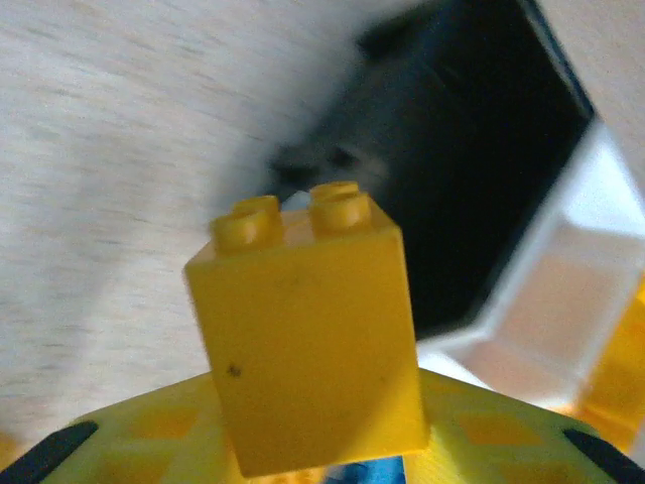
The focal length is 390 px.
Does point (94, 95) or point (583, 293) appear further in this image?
point (583, 293)

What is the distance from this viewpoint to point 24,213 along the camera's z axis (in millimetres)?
173

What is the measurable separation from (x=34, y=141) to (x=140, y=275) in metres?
0.076

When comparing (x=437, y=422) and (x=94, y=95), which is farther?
(x=94, y=95)

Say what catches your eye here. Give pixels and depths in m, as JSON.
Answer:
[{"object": "black bin", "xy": [474, 171], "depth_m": 0.254}, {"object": "yellow lego", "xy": [313, 334], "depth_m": 0.060}]

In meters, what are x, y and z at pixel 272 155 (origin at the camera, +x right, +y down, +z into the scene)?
(-0.028, -0.048, 0.219)

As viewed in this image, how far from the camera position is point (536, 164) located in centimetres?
22.0

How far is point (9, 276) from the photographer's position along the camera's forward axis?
175 mm

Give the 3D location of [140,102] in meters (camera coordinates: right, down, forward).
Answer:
(-0.087, -0.066, 0.185)

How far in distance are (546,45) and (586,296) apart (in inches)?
7.02

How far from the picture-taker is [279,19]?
0.207 meters

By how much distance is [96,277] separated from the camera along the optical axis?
0.191 meters

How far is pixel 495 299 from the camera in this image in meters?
0.206

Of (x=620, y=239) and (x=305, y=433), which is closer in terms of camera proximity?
(x=305, y=433)

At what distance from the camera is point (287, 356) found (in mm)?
61

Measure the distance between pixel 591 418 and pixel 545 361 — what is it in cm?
12.3

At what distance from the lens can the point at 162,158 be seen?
0.194m

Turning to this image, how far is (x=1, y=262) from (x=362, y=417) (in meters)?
0.186
